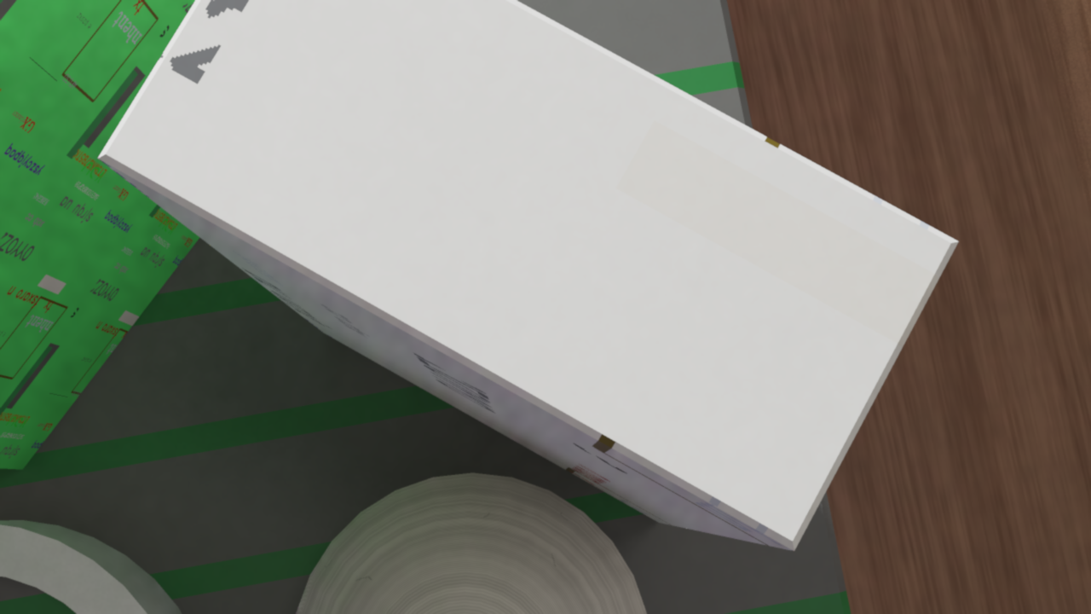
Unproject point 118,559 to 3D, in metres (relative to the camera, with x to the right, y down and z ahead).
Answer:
(-0.094, 0.055, 0.311)

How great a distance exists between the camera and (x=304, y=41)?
0.159 metres

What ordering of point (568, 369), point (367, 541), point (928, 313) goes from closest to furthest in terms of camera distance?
point (568, 369) → point (367, 541) → point (928, 313)

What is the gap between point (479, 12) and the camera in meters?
0.160

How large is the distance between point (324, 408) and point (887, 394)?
86.7 cm

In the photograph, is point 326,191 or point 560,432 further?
point 560,432

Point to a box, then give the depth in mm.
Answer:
(542, 241), 156 mm

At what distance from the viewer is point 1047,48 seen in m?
1.166

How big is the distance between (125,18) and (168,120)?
0.079 metres

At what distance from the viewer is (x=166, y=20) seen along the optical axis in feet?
0.792

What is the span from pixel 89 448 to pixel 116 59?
0.393 ft

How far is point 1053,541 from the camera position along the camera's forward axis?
1113 millimetres

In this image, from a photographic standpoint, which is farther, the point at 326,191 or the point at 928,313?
the point at 928,313

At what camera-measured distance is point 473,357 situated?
15.5 cm

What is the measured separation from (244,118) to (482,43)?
2.8 centimetres

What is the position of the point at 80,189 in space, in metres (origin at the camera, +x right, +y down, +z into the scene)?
(-0.083, -0.021, 0.254)

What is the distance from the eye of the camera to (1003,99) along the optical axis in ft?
3.807

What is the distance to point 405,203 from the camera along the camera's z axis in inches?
6.18
